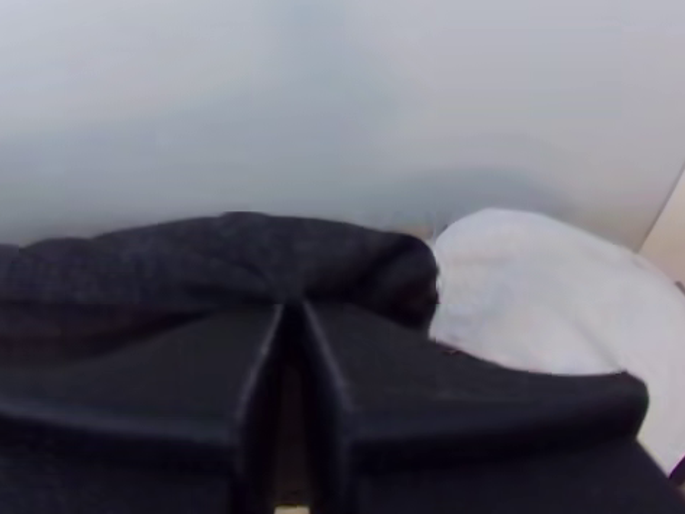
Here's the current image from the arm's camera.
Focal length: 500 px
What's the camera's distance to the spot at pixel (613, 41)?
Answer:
roughly 46.1 centimeters
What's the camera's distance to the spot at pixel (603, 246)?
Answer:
roughly 36.0 centimeters
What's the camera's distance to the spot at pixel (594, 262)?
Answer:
roughly 34.6 centimeters
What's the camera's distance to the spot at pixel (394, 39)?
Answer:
roughly 43.7 centimeters
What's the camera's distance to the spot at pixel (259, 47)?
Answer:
roughly 42.6 centimeters
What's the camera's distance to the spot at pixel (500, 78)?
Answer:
roughly 48.6 centimeters
